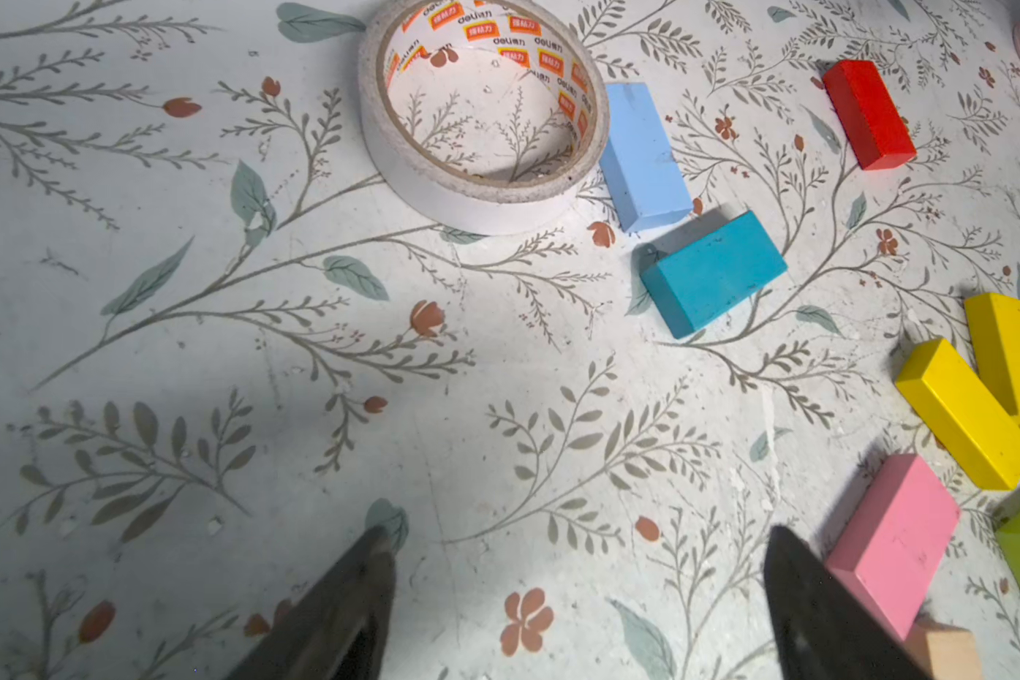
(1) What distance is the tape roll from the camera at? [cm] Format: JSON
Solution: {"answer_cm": 20.6}
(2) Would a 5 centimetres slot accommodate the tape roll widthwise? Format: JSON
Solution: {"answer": false}
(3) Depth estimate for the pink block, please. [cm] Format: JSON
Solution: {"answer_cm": 18.7}
